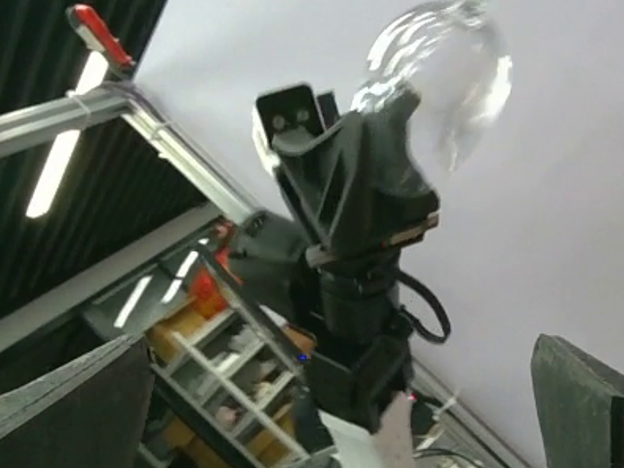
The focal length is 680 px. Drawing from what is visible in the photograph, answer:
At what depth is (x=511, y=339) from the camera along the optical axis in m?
0.796

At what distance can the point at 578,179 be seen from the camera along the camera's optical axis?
0.681 meters

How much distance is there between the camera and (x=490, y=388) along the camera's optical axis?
839 mm

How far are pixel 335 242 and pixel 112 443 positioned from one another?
250 mm

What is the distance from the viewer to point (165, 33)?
2.852ft

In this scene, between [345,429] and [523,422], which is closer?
[345,429]

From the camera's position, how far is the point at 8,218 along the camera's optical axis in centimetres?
353.1

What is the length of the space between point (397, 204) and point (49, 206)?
3.669 meters

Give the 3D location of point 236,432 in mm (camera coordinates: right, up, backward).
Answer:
(-473, -1266, -4337)

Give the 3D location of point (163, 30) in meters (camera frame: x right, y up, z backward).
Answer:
(-0.181, 0.251, -0.868)

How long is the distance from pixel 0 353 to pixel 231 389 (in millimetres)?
1362

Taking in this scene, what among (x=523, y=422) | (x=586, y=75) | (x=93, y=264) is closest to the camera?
(x=586, y=75)

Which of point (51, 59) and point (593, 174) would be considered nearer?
point (593, 174)

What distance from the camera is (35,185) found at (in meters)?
3.475

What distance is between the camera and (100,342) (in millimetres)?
4511

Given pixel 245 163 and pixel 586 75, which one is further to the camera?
pixel 245 163

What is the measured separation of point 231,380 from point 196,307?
541mm

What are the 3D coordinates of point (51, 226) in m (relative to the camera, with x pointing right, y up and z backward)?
(-1.453, 0.036, -3.947)

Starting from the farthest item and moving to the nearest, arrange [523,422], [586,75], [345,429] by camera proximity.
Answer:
[523,422] > [586,75] > [345,429]

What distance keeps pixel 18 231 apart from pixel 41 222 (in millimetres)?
157

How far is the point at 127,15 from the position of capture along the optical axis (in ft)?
9.729

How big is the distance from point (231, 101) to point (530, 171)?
1.236 feet

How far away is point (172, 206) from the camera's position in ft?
16.336
